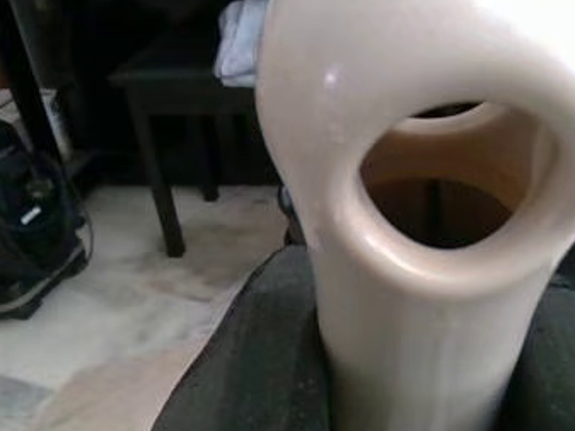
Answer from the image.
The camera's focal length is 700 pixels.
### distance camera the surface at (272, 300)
Approx. 7.8 centimeters

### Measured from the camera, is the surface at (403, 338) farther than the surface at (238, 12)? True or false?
False

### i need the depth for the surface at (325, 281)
Approx. 6.2 centimeters

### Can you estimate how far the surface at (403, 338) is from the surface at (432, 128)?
Approx. 1.9 centimeters

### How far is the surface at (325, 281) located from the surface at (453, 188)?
Approx. 1.5 centimeters

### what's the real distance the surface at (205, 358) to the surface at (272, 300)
Approx. 1.0 centimeters

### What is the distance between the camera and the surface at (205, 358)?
Approx. 7.5 centimeters

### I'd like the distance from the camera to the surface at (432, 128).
Approx. 6.3 centimeters

